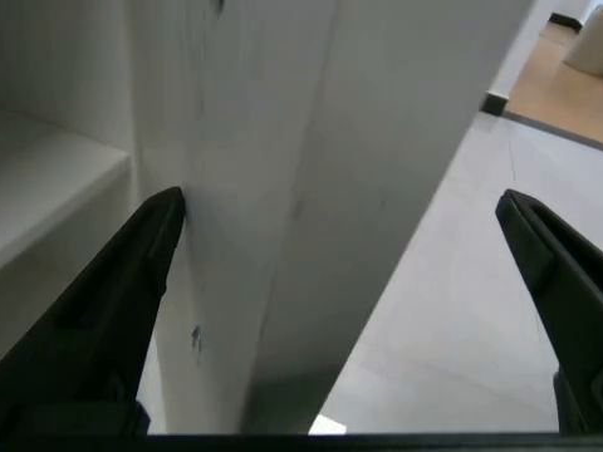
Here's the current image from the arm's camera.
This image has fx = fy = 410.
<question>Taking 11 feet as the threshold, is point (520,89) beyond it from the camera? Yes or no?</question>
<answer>no</answer>
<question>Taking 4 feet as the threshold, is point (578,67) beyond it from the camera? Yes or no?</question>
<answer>yes</answer>
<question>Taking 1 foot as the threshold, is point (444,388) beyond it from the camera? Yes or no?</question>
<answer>yes</answer>
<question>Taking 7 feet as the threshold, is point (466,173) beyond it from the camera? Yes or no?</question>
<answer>no</answer>
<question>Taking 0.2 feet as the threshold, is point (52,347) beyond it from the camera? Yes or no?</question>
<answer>yes</answer>
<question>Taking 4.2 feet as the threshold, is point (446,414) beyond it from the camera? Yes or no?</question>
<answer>no</answer>
